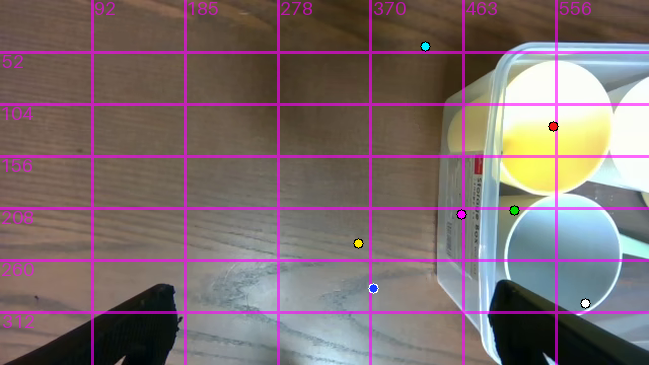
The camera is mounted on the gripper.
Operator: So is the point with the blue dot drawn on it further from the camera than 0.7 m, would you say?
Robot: no
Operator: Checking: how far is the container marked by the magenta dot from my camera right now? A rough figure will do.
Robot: 0.23 m
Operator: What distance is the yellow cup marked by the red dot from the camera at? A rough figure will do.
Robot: 0.22 m
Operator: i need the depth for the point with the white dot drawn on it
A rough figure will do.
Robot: 0.20 m
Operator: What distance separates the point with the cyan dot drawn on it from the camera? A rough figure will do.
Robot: 0.27 m
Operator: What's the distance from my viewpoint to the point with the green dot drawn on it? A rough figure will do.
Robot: 0.20 m
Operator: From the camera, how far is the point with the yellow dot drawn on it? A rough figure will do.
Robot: 0.28 m
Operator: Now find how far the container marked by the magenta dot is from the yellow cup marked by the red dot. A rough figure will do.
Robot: 0.09 m
